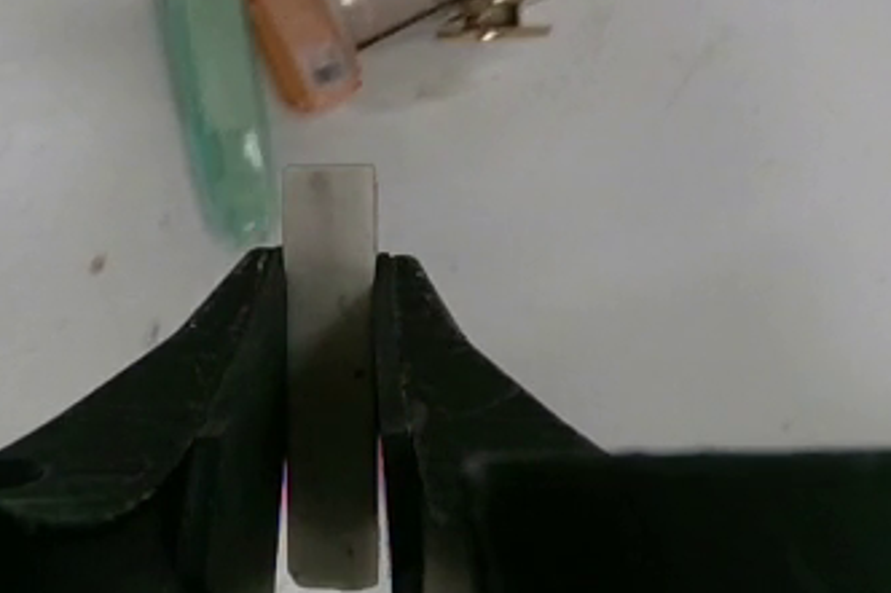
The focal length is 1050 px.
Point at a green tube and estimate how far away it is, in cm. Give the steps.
Position in the image: (205, 22)
Opposite edges: (180, 120), (264, 102)
Size in pixels = √((264 − 180)² + (120 − 102)²) = 86 px
Physical size ≈ 2.7 cm
Distance = focal length × physical size / size in pixels = 1050 × 2.7 / 86 = 33.0 cm
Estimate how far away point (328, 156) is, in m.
0.36
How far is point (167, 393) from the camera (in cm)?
9.3
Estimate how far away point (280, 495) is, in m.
0.12
